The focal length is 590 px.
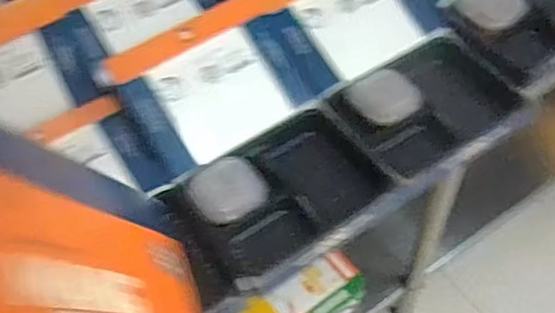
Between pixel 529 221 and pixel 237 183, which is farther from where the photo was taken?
pixel 529 221

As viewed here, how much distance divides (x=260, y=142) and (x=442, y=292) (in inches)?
35.76

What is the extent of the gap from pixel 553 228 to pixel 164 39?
1.198 metres

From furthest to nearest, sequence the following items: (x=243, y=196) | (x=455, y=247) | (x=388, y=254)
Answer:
(x=455, y=247) → (x=388, y=254) → (x=243, y=196)

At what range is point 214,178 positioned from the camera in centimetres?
70.4

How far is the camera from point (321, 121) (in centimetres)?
76.2

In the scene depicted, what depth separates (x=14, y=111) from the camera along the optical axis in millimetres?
725

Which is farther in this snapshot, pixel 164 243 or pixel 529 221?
pixel 529 221

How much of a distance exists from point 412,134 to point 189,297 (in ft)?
1.344

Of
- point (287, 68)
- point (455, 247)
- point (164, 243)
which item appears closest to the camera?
point (164, 243)

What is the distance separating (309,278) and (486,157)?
1.985 ft

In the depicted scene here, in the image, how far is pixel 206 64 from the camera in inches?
29.47

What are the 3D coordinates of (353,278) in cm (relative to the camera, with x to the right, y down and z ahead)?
(15.4, 24.8, 120.2)

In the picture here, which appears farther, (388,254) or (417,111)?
(388,254)

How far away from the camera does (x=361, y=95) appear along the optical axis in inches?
30.59

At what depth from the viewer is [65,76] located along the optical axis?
749 mm

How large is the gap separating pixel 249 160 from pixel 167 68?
0.154 metres

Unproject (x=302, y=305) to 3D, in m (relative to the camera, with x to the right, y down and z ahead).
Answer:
(0.051, 0.302, 1.186)

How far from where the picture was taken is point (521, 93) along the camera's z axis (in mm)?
766

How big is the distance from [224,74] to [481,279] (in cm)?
98.7

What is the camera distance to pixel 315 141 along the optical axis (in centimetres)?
74.6

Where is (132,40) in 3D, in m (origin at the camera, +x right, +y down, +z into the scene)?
(-0.204, -0.162, 0.832)

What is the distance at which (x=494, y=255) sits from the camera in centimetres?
148.6
